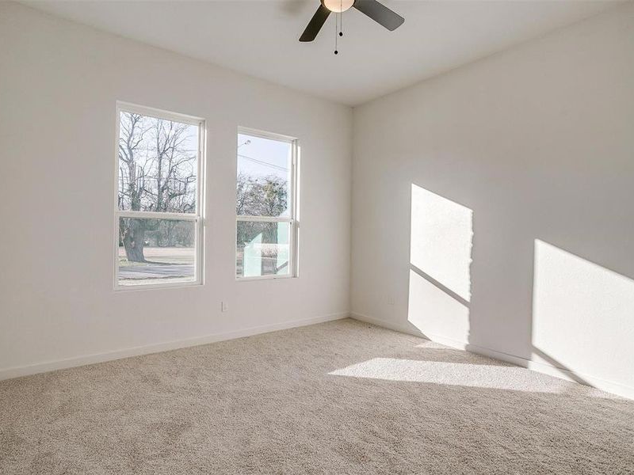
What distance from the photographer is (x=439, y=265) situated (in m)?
4.13

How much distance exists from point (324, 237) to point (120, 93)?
2777mm

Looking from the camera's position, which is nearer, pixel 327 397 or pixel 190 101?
pixel 327 397

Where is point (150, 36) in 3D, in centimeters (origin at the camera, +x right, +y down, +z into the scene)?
(-148, -180, 333)

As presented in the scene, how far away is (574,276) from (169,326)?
3566mm

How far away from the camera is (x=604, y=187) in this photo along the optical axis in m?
2.99

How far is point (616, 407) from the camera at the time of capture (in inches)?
106

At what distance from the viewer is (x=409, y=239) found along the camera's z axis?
4.45 metres

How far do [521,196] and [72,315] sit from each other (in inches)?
158

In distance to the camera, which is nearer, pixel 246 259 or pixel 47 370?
pixel 47 370

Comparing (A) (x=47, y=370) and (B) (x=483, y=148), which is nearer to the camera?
(A) (x=47, y=370)

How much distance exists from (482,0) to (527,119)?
3.62ft

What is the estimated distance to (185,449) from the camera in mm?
1990

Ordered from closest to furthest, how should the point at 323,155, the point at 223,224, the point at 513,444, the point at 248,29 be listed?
the point at 513,444
the point at 248,29
the point at 223,224
the point at 323,155

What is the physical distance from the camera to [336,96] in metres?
4.81

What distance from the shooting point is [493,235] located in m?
3.66

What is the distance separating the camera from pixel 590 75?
307cm

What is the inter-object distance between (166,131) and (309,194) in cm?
183

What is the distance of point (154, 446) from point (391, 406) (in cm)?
149

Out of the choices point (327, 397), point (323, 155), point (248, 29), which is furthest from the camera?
point (323, 155)

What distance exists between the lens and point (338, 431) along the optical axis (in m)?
2.22

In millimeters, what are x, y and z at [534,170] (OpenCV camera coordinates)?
(1881, -581, 3381)

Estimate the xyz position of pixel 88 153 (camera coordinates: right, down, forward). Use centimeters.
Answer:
(-195, -72, 316)
